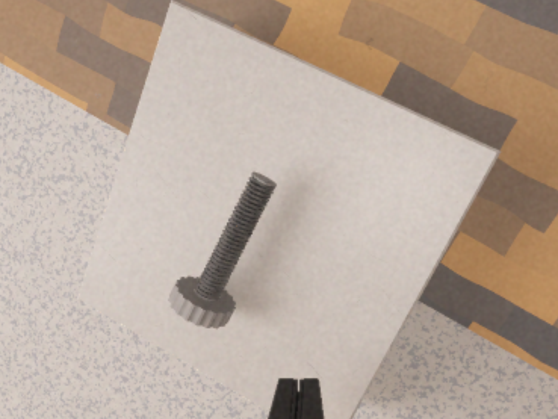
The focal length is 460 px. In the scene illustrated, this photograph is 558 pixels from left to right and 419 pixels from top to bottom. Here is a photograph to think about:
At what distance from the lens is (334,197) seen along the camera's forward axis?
13.4cm

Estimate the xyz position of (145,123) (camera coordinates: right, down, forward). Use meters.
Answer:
(-0.040, -0.026, 0.153)

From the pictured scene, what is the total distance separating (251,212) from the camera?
0.130m

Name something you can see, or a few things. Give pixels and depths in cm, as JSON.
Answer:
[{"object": "box", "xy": [315, 233], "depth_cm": 13.7}, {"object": "bolt", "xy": [207, 294], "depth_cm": 13.6}]

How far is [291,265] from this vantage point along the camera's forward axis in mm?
140

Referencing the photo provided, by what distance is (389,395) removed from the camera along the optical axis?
0.167m

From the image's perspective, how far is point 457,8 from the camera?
0.489 feet

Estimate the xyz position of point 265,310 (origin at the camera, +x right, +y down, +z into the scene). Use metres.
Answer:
(-0.004, 0.032, 0.144)

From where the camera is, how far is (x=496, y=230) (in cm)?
14.8

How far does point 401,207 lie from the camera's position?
0.418ft

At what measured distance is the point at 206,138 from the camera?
14.7 centimetres
